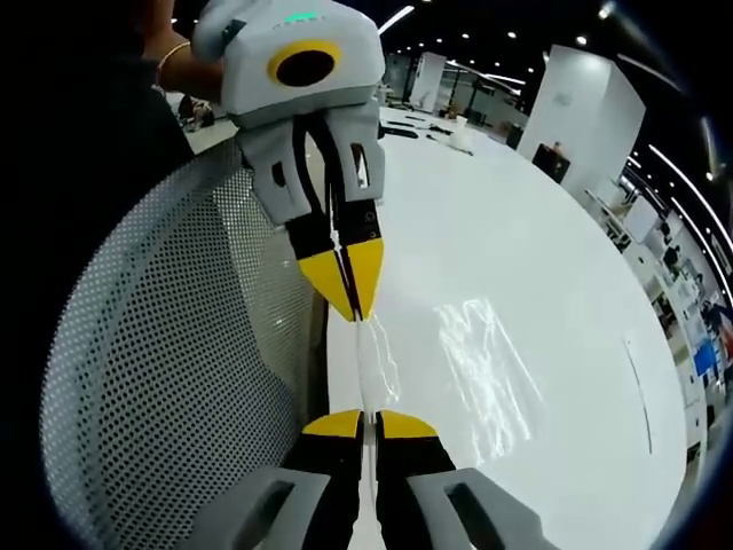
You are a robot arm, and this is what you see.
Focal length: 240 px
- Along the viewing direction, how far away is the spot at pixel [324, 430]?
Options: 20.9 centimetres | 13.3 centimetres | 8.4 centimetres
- 8.4 centimetres
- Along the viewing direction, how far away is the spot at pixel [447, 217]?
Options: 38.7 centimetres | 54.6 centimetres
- 38.7 centimetres
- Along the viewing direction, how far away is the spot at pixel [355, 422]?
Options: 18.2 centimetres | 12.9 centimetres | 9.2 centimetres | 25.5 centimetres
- 9.2 centimetres
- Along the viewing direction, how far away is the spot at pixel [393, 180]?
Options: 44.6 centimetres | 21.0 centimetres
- 44.6 centimetres
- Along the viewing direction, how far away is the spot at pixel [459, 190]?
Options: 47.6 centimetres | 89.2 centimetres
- 47.6 centimetres
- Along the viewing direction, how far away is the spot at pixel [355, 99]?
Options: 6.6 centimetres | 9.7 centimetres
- 9.7 centimetres
